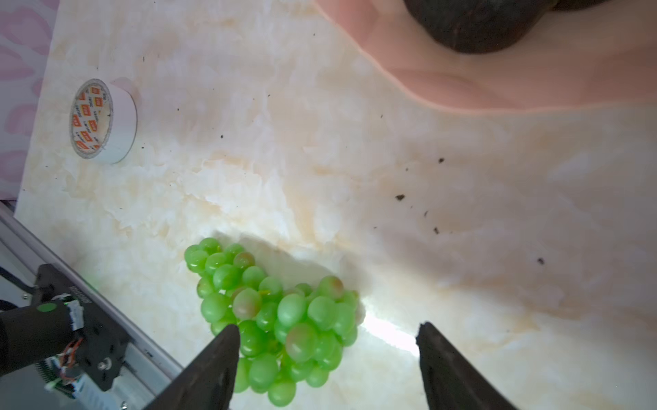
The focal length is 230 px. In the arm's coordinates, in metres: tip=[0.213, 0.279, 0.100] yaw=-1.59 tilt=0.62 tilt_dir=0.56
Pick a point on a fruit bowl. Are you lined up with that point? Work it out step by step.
Fruit bowl: pixel (582, 60)
Going straight down, the gripper lands at: (366, 277)
Gap right in the picture ~ 0.120 m
Gap up in the picture ~ 0.123 m
Picture right, in the arm's axes = (cos(yaw), sin(yaw)) = (cos(-1.59), sin(-1.59)) = (-0.019, -1.000)
Picture up, in the arm's axes = (-sin(yaw), cos(yaw)) = (1.000, -0.019)
Move = gap right * picture right + gap up * picture up = 0.120 * (-0.019, -1.000) + 0.123 * (1.000, -0.019) = (0.121, -0.122) m
Goal = tip + move = (0.213, 0.279) + (0.121, -0.122) = (0.334, 0.157) m
Distance to move = sqrt(0.121**2 + (-0.122)**2) = 0.172 m
Lined up (within 0.02 m)? 0.172 >= 0.02, so no
